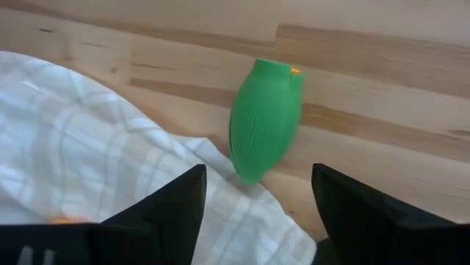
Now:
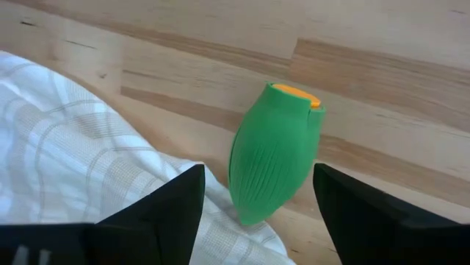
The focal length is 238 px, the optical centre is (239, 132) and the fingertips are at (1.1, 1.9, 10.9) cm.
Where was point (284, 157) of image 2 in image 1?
[272, 119]
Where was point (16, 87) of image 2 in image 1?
[37, 85]
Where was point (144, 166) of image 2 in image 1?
[154, 143]
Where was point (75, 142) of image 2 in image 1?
[93, 126]
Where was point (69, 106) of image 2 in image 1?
[85, 97]
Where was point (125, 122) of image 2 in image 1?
[136, 108]
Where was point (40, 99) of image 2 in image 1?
[60, 93]
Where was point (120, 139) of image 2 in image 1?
[132, 122]
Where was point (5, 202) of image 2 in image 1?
[28, 189]
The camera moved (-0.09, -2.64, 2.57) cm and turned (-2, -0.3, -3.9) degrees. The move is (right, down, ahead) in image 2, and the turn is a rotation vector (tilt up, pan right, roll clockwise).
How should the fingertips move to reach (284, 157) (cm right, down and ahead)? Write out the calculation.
Match in image 1: (272, 119)
Lens distortion: small
Without the rotation = (272, 119) rotated by (2, 0.3, 3.9) degrees = (274, 113)
Parallax in y = 113 - 157 = -44 px
Pixels from centre = 113 - 132 = -19 px
Depth = (focal length * move down - pixels from centre * move ahead) / parallax = (238 * (-2.64) - (-19) * 2.57) / (-44) = (-628.32 - (-48.83)) / (-44) = -579.49 / (-44) = 13.2 cm
Right of the camera = (x - centre x) * depth / focal length = (284 - 239) * 13.2 / 238 = 2.5 cm
Down from the camera = (y - centre y) * depth / focal length = (157 - 132) * 13.2 / 238 = 1.4 cm
Offset = (right, down, depth) - fingertips = (2.5, 1.4, 13.2) - (1.1, 1.9, 10.9) = (1.4, -0.5, 2.3) cm
Is that point where the fingertips would close? no
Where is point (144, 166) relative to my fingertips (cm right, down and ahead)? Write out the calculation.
Match in image 1: (154, 143)
Lens distortion: small
Without the rotation = (154, 143) rotated by (2, 0.3, 3.9) degrees = (155, 129)
Parallax in y = 129 - 166 = -37 px
Pixels from centre = 129 - 132 = -3 px
Depth = (focal length * move down - pixels from centre * move ahead) / parallax = (238 * (-2.64) - (-3) * 2.57) / (-37) = (-628.32 - (-7.71)) / (-37) = -620.61 / (-37) = 16.8 cm
Right of the camera = (x - centre x) * depth / focal length = (144 - 239) * 16.8 / 238 = -6.7 cm
Down from the camera = (y - centre y) * depth / focal length = (166 - 132) * 16.8 / 238 = 2.4 cm
Offset = (right, down, depth) - fingertips = (-6.7, 2.4, 16.8) - (1.1, 1.9, 10.9) = (-7.8, 0.5, 5.9) cm
Is that point where the fingertips would close? no
